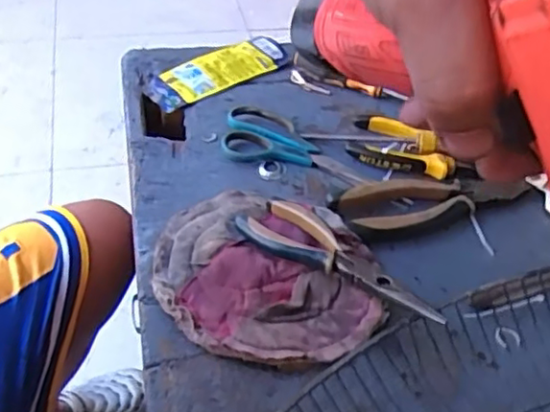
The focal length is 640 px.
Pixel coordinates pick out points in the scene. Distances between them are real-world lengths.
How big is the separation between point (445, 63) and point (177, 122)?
55.1 centimetres

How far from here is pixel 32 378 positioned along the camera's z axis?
0.602 meters

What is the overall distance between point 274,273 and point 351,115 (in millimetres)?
254

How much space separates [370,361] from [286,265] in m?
0.103

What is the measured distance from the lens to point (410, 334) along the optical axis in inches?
18.92

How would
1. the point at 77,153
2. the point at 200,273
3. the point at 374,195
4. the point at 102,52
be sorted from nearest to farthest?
the point at 200,273, the point at 374,195, the point at 77,153, the point at 102,52

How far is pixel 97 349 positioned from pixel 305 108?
0.792 m

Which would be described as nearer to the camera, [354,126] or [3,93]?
[354,126]

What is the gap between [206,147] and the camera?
64.7 cm

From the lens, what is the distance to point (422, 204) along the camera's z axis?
0.608 metres

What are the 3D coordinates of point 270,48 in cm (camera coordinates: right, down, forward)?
(-0.6, -19.0, 76.7)

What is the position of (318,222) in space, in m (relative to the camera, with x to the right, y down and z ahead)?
(0.037, 0.014, 0.544)

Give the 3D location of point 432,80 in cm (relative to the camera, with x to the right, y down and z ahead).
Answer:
(4.6, -3.7, 18.8)

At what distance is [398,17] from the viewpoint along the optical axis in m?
0.186

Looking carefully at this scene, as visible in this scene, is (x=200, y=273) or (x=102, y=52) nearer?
(x=200, y=273)

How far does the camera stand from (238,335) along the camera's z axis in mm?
473

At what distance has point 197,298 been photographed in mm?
499

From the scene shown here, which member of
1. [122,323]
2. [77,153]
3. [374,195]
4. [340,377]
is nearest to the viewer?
[340,377]

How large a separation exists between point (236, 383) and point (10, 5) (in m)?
2.037

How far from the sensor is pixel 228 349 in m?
0.469

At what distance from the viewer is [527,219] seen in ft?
2.000

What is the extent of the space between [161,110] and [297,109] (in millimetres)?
150

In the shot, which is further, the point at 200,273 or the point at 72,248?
the point at 72,248
